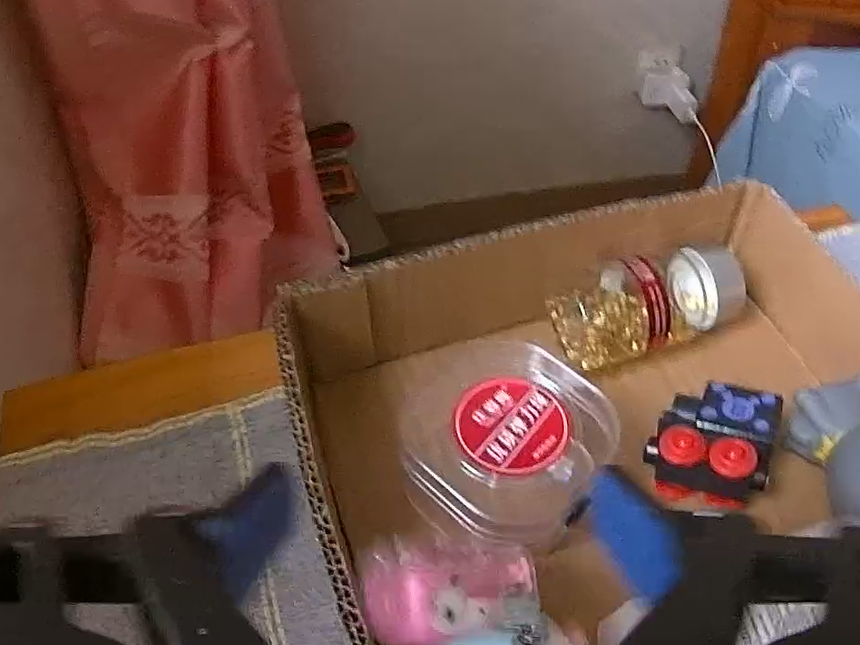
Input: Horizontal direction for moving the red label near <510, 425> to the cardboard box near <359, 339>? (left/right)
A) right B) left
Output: B)
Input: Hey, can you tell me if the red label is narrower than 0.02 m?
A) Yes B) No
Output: B)
